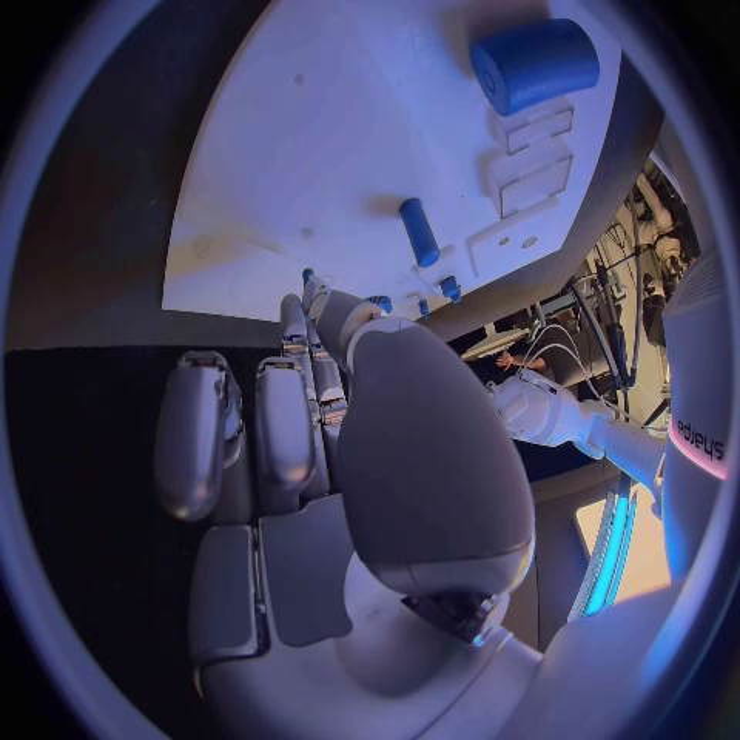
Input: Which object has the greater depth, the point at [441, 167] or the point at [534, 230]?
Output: The point at [534, 230] is farther.
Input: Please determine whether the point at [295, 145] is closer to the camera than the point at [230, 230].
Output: yep
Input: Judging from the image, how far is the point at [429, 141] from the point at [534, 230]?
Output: Roughly 18.6 cm in a straight line.
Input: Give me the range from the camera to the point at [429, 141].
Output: Roughly 9.2 cm.
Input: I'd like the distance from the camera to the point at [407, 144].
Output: The camera is 9.3 cm from the point at [407, 144].
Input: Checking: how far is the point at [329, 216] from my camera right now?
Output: Somewhere near 13.0 cm.
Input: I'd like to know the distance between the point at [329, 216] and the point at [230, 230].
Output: It comes to 6.9 cm.
